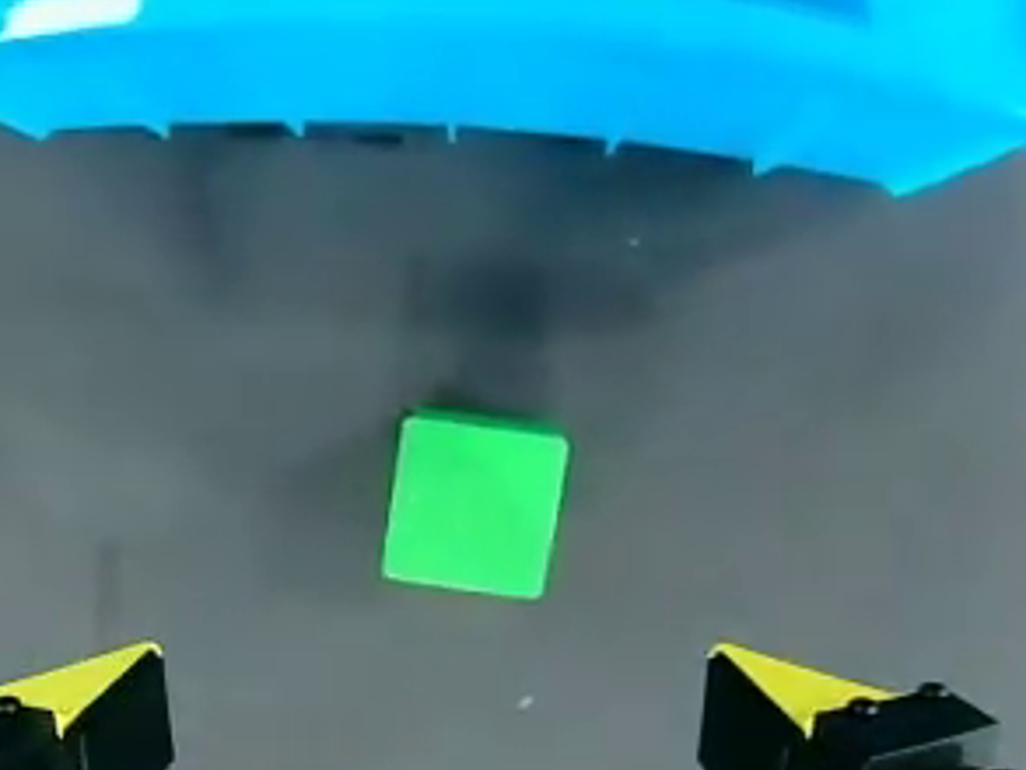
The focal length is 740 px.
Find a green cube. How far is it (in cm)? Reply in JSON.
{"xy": [474, 477], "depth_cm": 12.9}
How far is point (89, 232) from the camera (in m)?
0.160
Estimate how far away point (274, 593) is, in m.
0.160
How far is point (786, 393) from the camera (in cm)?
15.4
